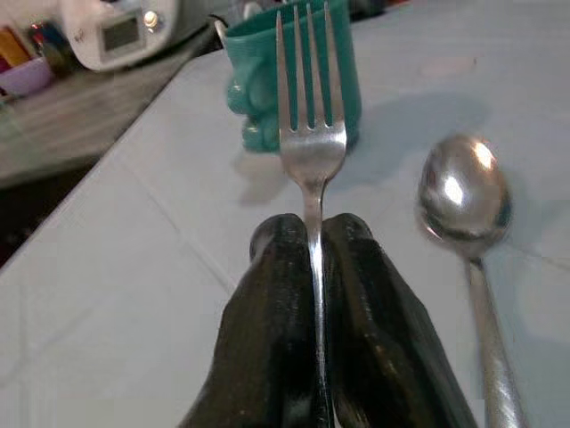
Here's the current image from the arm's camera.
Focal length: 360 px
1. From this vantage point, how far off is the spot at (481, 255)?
155 mm.
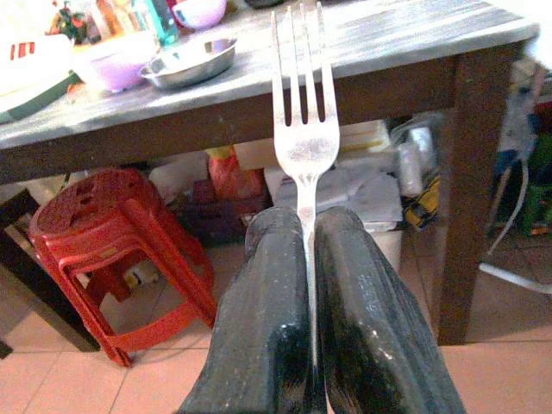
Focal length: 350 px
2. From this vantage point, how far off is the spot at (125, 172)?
909 mm.
